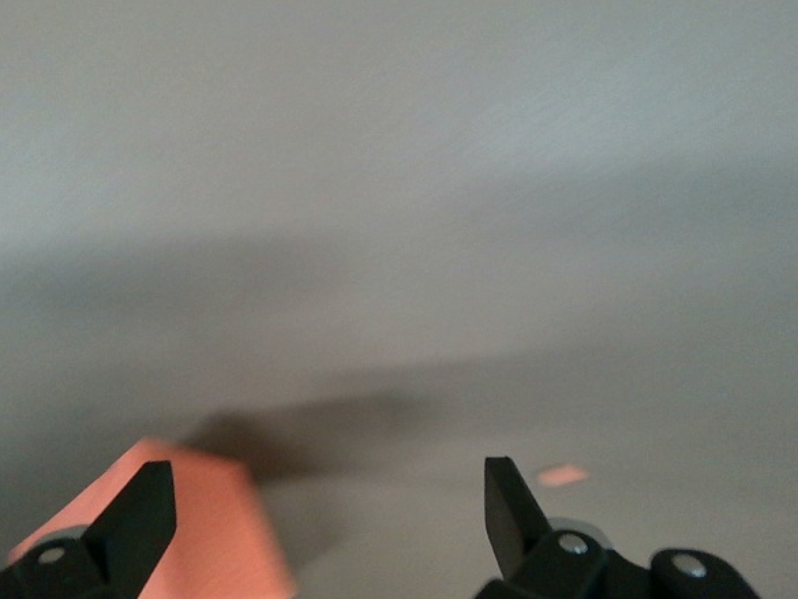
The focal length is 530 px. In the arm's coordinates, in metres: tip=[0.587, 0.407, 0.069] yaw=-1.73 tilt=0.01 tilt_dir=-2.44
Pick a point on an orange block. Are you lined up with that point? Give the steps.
Orange block: at (218, 545)
Spot straight below the gripper: (337, 391)
Gap right in the picture ≈ -0.040 m
Gap up in the picture ≈ -0.037 m
Picture right, in the arm's axes = (cos(yaw), sin(yaw)) = (cos(-1.73), sin(-1.73)) = (-0.159, -0.987)
Picture up, in the arm's axes = (-sin(yaw), cos(yaw)) = (0.987, -0.159)
Move = gap right × picture right + gap up × picture up = -0.040 × (-0.159, -0.987) + (-0.037) × (0.987, -0.159) = (-0.030, 0.045) m
Goal = tip + move = (0.587, 0.407) + (-0.030, 0.045) = (0.557, 0.452) m
Distance to move = √((-0.030)² + 0.045²) = 0.054 m
Lined up (within 0.02 m)? 0.054 ≥ 0.02, so no
